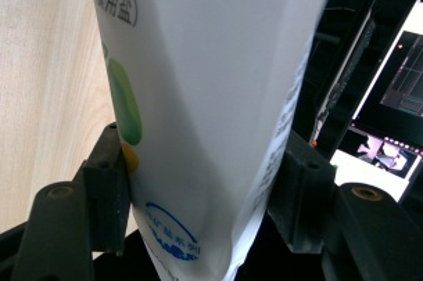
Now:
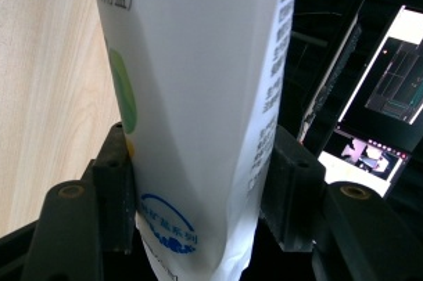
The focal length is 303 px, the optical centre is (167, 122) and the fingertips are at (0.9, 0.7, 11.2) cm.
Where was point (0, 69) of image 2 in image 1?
[14, 71]
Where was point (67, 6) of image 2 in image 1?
[80, 5]
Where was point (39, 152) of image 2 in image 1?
[54, 155]
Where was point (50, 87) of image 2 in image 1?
[64, 89]
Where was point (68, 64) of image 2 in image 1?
[82, 64]
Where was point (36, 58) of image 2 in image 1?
[50, 59]
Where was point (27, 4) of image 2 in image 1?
[40, 5]
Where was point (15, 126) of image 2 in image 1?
[30, 129]
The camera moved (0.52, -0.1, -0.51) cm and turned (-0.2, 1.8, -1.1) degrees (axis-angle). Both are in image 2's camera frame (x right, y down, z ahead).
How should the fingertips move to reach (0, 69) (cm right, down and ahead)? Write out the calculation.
Match in image 1: (14, 71)
Lens distortion: small
Without the rotation = (14, 71) rotated by (0.2, -1.8, 1.1) degrees = (3, 66)
Disparity in x = 3 - 0 = 3 px, too small to triangulate
Depth ≈ 19.3 cm
Right of the camera = (x - centre x) × depth / focal length = (0 - 167) × 19.3 / 303 = -10.6 cm
Down from the camera = (y - centre y) × depth / focal length = (69 - 122) × 19.3 / 303 = -3.4 cm
Offset = (right, down, depth) - fingertips = (-10.6, -3.4, 19.3) - (0.9, 0.7, 11.2) = (-11.5, -4.1, 8.1) cm
Is that point where the fingertips would close? no
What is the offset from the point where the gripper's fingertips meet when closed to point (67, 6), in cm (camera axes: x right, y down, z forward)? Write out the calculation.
Match in image 1: (80, 5)
Lens distortion: small
Without the rotation = (80, 5) rotated by (0.2, -1.8, 1.1) degrees = (72, 1)
Disparity in x = 72 - 67 = 5 px, too small to triangulate
Depth ≈ 21.3 cm
Right of the camera ≈ -7.1 cm
Down from the camera ≈ -8.3 cm
Offset = (right, down, depth) - fingertips = (-7.1, -8.3, 21.3) - (0.9, 0.7, 11.2) = (-8.0, -9.0, 10.1) cm
Is that point where the fingertips would close? no
